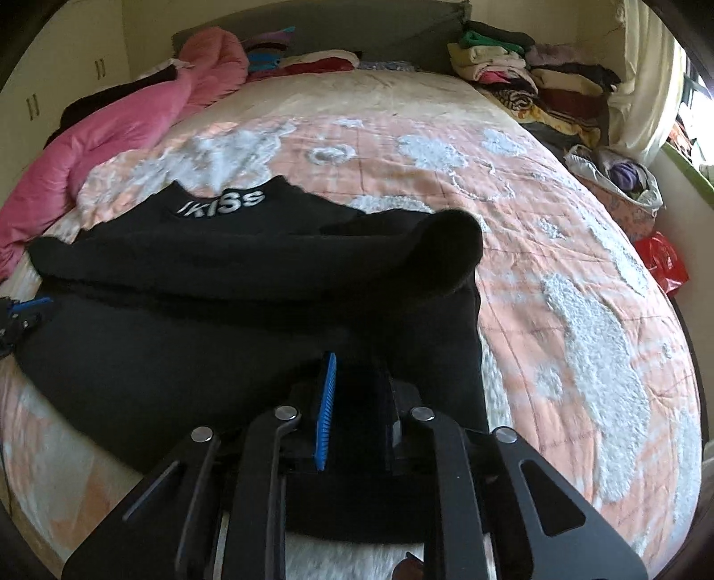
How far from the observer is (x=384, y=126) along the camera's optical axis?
413mm

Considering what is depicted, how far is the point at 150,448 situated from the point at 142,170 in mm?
506

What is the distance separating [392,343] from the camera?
131mm

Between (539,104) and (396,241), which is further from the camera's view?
(539,104)

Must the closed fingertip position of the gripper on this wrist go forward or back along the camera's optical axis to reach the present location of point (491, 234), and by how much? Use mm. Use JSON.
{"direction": "forward", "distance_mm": 83}

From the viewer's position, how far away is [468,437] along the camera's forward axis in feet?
0.226

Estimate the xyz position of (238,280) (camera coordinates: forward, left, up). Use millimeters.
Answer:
(144, 65, 7)

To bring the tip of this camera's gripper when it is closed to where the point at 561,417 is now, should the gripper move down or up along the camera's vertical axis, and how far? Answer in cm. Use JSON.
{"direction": "down", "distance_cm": 3.4}

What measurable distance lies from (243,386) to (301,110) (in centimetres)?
61.3

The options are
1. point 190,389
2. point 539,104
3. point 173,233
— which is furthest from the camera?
point 539,104

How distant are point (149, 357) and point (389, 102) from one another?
710 mm

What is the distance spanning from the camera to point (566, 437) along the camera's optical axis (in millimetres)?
102

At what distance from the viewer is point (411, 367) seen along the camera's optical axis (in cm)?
12.2

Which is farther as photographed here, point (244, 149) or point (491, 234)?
point (244, 149)

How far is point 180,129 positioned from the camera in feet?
1.857

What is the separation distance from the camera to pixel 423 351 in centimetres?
12.6

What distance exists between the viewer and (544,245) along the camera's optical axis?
0.206 meters

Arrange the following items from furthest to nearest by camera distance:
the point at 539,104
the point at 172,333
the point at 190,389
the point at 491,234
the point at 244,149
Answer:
the point at 539,104 > the point at 244,149 > the point at 491,234 > the point at 172,333 > the point at 190,389

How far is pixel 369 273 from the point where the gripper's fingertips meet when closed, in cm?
4.8

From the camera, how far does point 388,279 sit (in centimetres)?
13.7

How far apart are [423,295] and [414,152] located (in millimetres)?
268

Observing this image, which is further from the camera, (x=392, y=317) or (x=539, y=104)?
(x=539, y=104)

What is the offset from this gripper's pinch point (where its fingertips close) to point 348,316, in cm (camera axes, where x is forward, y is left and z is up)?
(0.9, 0.4, 2.4)

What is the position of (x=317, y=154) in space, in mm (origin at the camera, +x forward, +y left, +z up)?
(318, 48, 178)

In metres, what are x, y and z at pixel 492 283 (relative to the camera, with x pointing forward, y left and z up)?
(0.177, -0.098, 0.006)

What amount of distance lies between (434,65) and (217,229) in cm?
182.0

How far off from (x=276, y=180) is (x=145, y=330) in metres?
0.179
